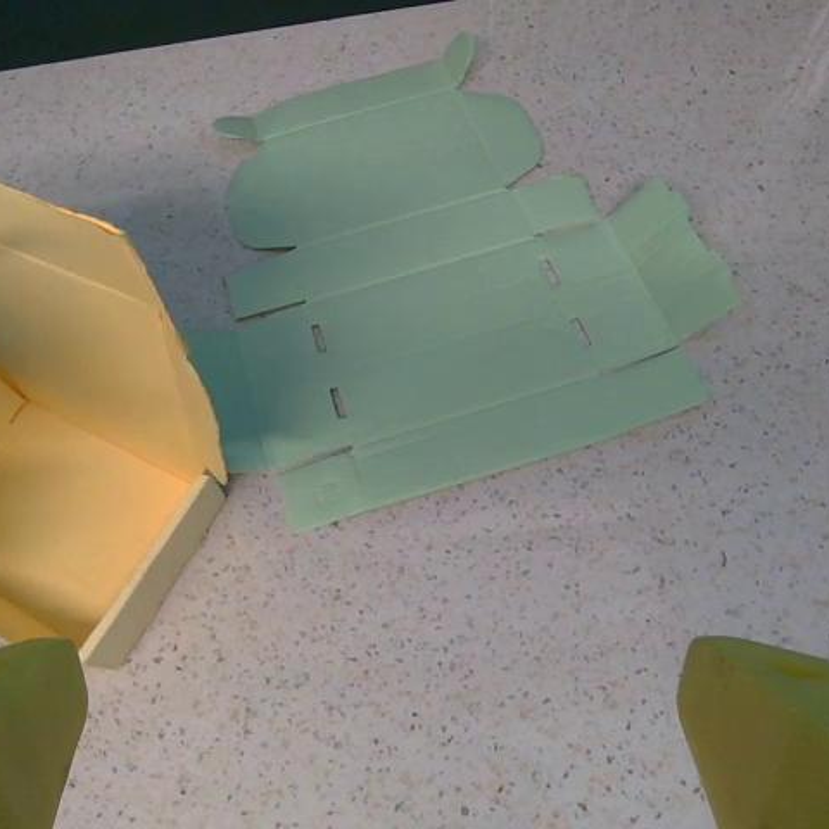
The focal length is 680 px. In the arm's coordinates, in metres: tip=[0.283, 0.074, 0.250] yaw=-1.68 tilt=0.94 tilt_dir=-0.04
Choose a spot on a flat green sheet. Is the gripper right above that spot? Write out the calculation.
Flat green sheet: pixel (455, 330)
Going straight down, the gripper lands at: (433, 739)
Offset right in the picture ≈ 0.024 m
Offset up in the picture ≈ 0.215 m
Picture right, in the arm's axes = (cos(yaw), sin(yaw)) = (cos(-1.68), sin(-1.68)) = (-0.109, -0.994)
Picture up, in the arm's axes = (-sin(yaw), cos(yaw)) = (0.994, -0.109)
Move = offset right × picture right + offset up × picture up = 0.024 × (-0.109, -0.994) + 0.215 × (0.994, -0.109) = (0.211, -0.047) m
New position = tip + move = (0.283, 0.074) + (0.211, -0.047) = (0.494, 0.027) m
Length of the move = √(0.211² + (-0.047)²) = 0.216 m
Lined up (within 0.02 m)? 0.216 ≥ 0.02, so no
